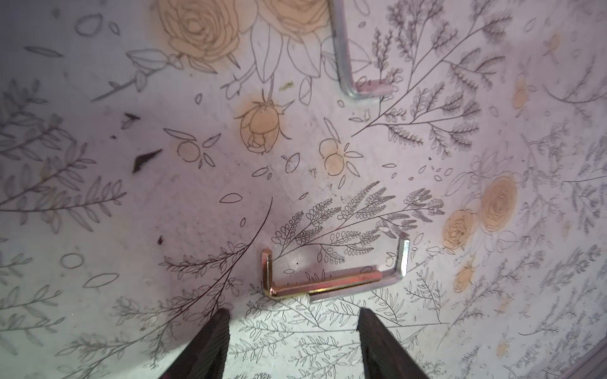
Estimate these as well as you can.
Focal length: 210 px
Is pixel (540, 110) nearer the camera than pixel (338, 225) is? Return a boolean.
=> False
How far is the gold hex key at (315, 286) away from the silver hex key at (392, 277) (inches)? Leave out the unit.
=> 2.0
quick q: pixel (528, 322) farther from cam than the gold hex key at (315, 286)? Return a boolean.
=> True
